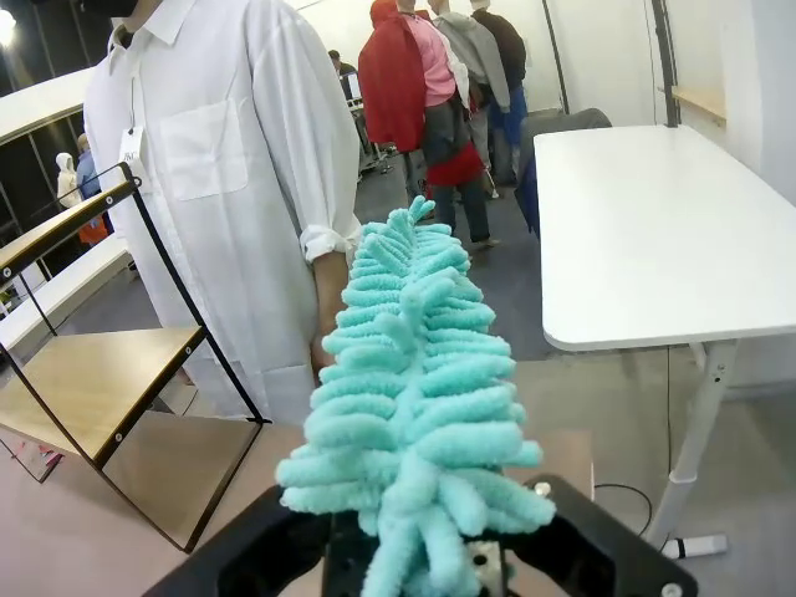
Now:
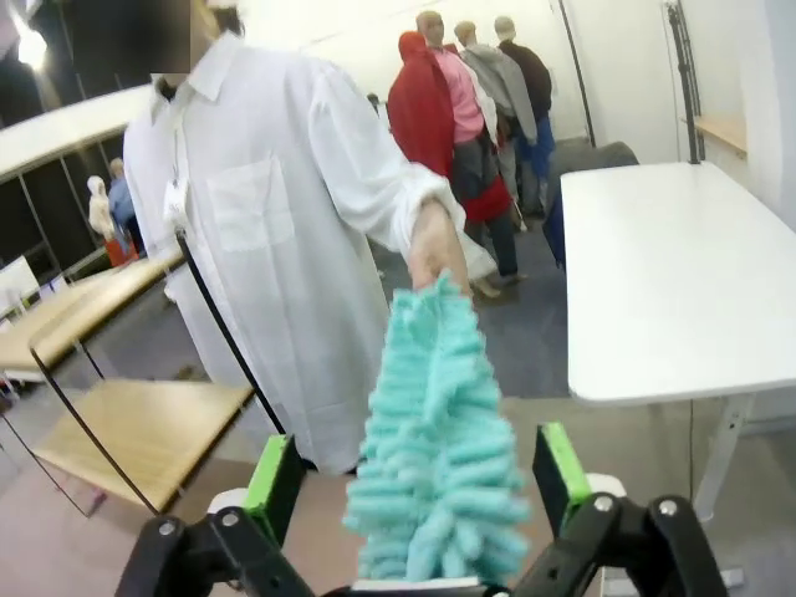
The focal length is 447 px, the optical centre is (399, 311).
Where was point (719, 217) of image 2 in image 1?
[696, 173]
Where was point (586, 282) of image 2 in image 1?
[558, 232]
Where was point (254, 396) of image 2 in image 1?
[204, 340]
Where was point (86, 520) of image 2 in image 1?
[39, 485]
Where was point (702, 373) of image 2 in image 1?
[683, 318]
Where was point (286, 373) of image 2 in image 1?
[243, 325]
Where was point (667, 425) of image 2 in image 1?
[643, 392]
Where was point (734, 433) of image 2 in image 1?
[719, 388]
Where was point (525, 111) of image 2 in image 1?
[498, 79]
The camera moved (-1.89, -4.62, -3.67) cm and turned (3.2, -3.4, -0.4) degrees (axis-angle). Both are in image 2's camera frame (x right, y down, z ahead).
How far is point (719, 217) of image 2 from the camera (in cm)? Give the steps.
In image 1: (696, 173)
Lens distortion: too large to triangulate
Depth by eye ≈ 89.1 cm
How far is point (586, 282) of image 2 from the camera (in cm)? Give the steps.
In image 1: (558, 232)
Lens distortion: too large to triangulate
Depth by eye ≈ 81.5 cm
